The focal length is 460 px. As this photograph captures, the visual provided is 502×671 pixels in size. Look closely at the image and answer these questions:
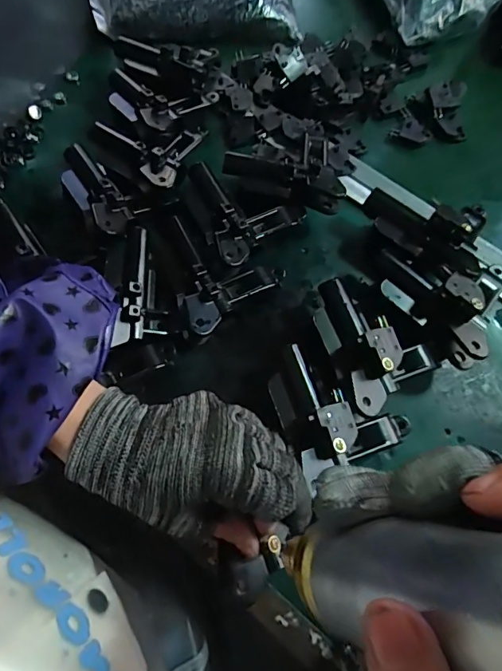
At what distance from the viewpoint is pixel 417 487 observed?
15.1 cm

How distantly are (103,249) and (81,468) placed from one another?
6.40 inches

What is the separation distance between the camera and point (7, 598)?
0.20 metres

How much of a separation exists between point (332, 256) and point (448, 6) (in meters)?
0.29

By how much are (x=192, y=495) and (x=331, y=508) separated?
85mm

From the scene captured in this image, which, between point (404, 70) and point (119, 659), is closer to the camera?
point (119, 659)

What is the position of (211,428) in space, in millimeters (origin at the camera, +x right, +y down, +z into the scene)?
(-21, 46, 240)

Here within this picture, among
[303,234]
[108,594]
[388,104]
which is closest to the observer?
[108,594]

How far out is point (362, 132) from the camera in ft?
1.37

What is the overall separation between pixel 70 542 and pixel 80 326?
120 millimetres

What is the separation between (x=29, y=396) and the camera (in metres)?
0.23

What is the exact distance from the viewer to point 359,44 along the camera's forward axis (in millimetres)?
436

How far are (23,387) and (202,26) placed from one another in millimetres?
387

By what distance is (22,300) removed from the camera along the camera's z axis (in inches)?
8.99

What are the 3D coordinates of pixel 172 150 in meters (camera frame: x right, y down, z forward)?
(-0.064, -0.150, 0.358)

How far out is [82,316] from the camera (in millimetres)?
245

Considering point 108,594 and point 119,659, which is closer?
point 119,659

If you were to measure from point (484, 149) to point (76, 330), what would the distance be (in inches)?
16.11

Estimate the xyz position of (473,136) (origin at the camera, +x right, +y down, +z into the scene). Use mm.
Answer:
(212, -191, 441)

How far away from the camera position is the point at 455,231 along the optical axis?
0.33 m

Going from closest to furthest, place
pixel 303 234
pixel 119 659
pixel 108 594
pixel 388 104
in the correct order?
pixel 119 659 < pixel 108 594 < pixel 303 234 < pixel 388 104

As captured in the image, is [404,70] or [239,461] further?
[404,70]

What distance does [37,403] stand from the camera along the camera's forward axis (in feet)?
0.73
